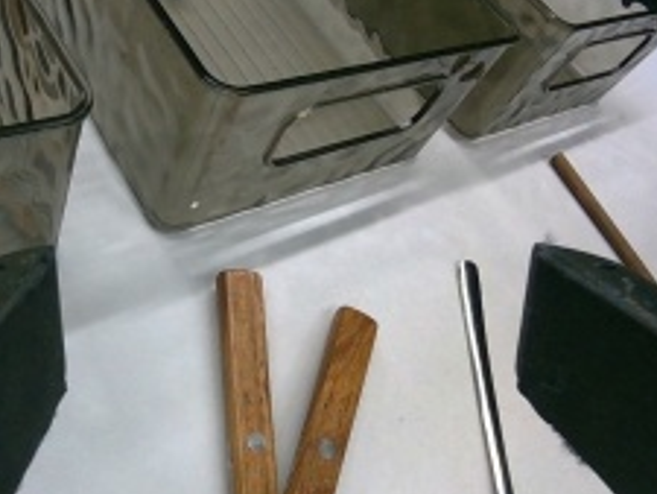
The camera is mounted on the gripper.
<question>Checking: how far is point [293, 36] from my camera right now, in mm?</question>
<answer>334 mm or so.</answer>
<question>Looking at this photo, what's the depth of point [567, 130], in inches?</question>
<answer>About 15.7 in.</answer>
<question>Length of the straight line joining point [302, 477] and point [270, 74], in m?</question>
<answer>Looks like 0.196 m.</answer>
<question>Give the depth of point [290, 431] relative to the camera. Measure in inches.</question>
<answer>8.4 in or so.</answer>
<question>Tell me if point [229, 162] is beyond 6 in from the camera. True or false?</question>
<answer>True.</answer>
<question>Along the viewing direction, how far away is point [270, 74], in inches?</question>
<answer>Depth: 12.1 in.</answer>
